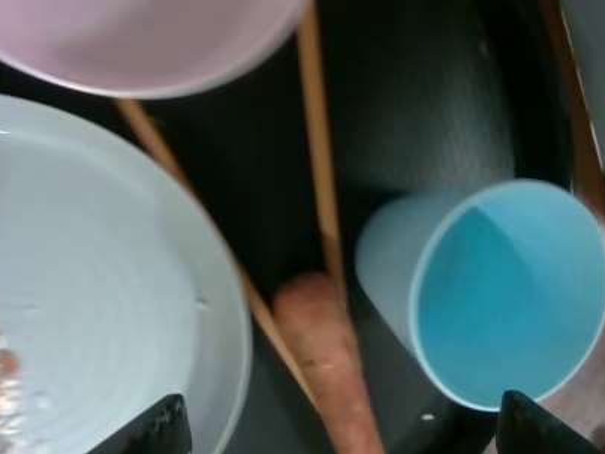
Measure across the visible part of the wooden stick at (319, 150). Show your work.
Actual span ≈ 11.5 cm
Opposite edges: (305, 12), (334, 280)
Span in the image = √((334 − 305)² + (280 − 12)²) = 270 px
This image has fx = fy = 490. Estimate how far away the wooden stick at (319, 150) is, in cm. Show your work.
Depth = focal length × actual span ÷ span in the image = 490 × 11.5 ÷ 270 = 20.9 cm
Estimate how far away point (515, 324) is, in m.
0.19
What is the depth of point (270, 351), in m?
0.23
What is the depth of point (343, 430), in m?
0.22
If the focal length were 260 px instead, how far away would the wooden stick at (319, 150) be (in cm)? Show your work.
Depth = focal length × actual span ÷ span in the image = 260 × 11.5 ÷ 270 = 11.1 cm
